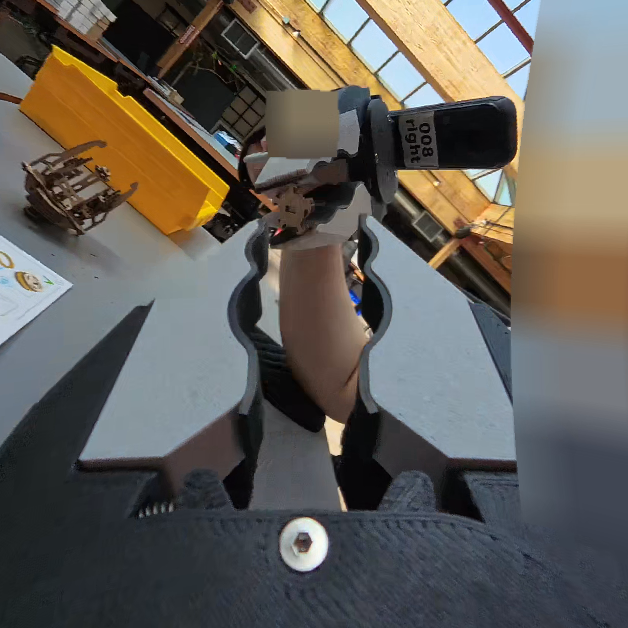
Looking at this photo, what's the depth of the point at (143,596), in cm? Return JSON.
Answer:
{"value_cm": 5.1}
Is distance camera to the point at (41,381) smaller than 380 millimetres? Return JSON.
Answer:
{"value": true}
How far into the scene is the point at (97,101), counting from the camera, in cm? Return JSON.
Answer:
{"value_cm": 53.7}
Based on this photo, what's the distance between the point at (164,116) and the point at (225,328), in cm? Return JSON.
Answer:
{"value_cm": 203.2}
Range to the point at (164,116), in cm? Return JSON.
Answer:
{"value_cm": 177.1}
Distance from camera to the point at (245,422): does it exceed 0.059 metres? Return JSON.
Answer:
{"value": true}
